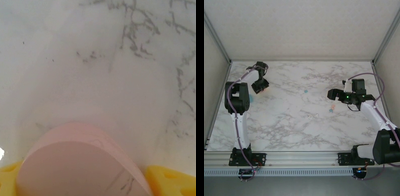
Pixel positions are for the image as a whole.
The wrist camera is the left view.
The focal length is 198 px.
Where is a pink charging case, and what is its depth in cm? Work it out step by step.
Pixel: (83, 184)
Opposite edges: (17, 178), (144, 178)
Size in the image = 144 - 17 = 127 px
True size ≈ 4.6 cm
Depth = focal length · true size / size in the image = 198 · 4.6 / 127 = 7.2 cm
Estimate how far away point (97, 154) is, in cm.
6.4
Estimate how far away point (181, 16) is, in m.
0.073
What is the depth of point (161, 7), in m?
0.072
